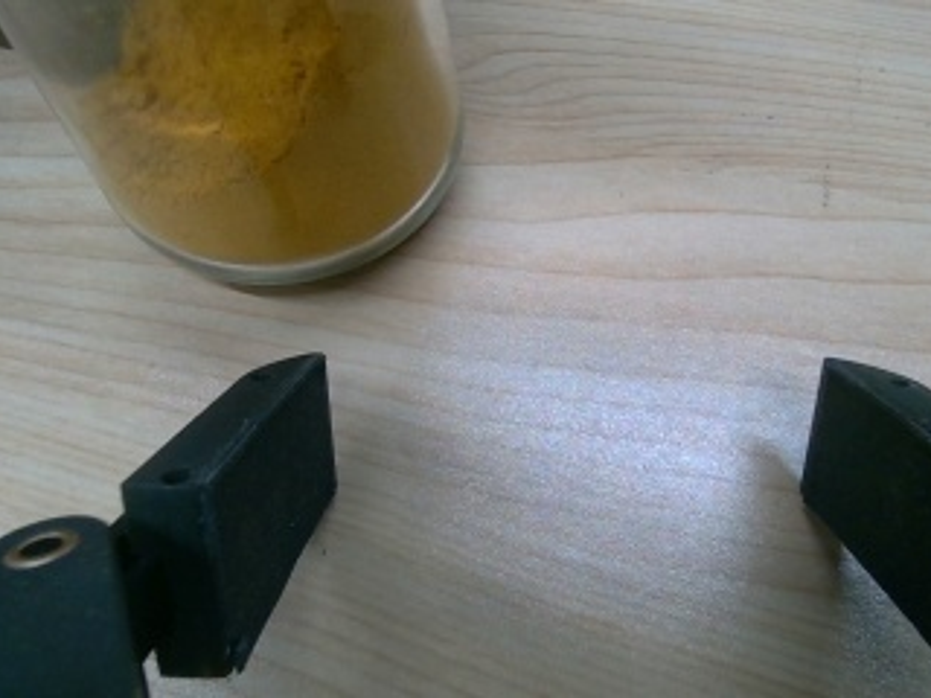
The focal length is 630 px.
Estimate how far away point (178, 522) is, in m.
0.065
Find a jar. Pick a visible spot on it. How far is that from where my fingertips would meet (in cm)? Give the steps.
Where the fingertips would meet: pixel (564, 385), depth: about 11.2 cm
Jar: pixel (260, 111), depth: about 11.9 cm
Forward = object depth - fingertip depth = 11.9 - 11.2 = 0.7 cm
Right of the fingertips: about -5.7 cm
Down from the fingertips: about -5.1 cm
Total distance = sqrt(forward^2 + right^2 + down^2) = sqrt(0.7^2 + (-5.7)^2 + (-5.1)^2) = 7.7 cm
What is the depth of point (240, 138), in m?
0.121
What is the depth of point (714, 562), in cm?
12.8
